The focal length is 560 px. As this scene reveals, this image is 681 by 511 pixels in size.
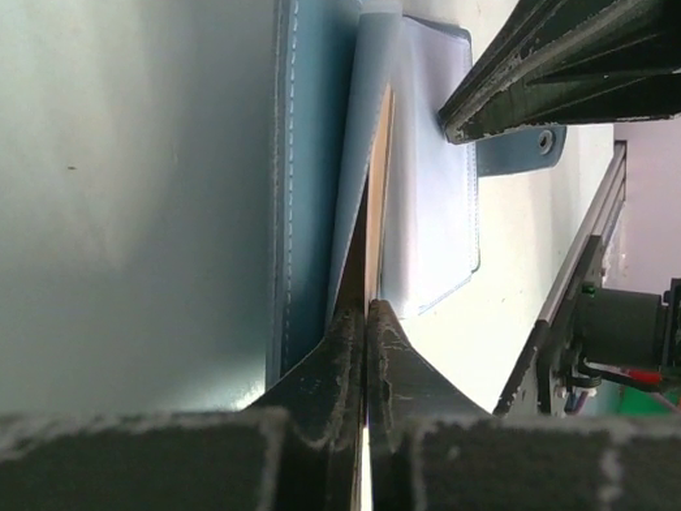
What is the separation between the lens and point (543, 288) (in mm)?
386

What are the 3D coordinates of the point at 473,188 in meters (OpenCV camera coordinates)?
(0.054, -0.027, 0.221)

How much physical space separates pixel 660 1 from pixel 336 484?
0.527 feet

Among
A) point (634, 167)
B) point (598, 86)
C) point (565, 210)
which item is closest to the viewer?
point (598, 86)

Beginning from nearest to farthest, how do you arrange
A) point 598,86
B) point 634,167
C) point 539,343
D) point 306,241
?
point 306,241
point 598,86
point 539,343
point 634,167

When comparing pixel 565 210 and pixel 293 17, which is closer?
pixel 293 17

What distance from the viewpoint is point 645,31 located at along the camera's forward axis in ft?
0.518

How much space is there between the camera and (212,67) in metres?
0.123

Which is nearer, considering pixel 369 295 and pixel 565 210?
pixel 369 295

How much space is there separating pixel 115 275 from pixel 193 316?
0.071 ft

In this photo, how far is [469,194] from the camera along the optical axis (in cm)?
21.8

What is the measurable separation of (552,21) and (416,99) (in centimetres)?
4.7

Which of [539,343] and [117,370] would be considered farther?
[539,343]

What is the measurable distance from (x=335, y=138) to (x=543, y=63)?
0.070 metres

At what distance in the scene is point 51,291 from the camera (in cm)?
9.9

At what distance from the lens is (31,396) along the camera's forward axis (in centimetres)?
9.8

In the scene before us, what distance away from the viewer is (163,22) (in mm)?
112

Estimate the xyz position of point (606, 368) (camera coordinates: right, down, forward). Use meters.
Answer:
(0.213, 0.090, 0.436)

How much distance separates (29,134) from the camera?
3.66 inches

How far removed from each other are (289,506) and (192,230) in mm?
90

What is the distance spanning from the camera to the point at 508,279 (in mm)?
318

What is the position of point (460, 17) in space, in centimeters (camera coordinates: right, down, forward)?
(5.1, -10.0, 23.0)

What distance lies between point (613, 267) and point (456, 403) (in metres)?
0.631
